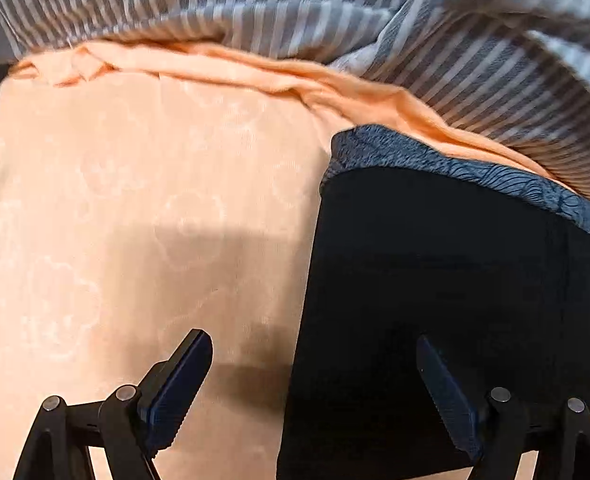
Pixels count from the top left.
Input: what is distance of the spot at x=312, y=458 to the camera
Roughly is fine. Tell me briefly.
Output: From the viewpoint of this photo, the spot at x=312, y=458 is 12 centimeters away.
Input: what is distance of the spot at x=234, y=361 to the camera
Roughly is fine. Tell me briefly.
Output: From the viewpoint of this photo, the spot at x=234, y=361 is 18 centimeters away.
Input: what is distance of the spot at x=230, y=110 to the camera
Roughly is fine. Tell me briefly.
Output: From the viewpoint of this photo, the spot at x=230, y=110 is 21 centimeters away.
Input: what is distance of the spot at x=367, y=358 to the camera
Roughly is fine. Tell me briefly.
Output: From the viewpoint of this photo, the spot at x=367, y=358 is 13 centimeters away.
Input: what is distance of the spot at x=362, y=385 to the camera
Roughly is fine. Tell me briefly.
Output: From the viewpoint of this photo, the spot at x=362, y=385 is 12 centimeters away.
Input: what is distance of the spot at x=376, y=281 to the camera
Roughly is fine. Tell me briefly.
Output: From the viewpoint of this photo, the spot at x=376, y=281 is 14 centimeters away.
